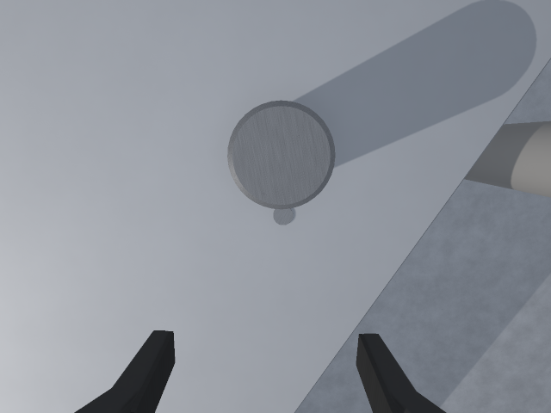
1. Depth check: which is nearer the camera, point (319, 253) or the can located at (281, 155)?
the can located at (281, 155)
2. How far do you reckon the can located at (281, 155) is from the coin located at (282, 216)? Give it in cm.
roughly 12.7 centimetres
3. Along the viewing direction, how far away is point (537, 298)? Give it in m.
I'd estimate 1.070 metres.
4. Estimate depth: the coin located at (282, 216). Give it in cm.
Depth: 34.0 centimetres.
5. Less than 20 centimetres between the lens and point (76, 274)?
no
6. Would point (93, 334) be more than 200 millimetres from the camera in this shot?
yes
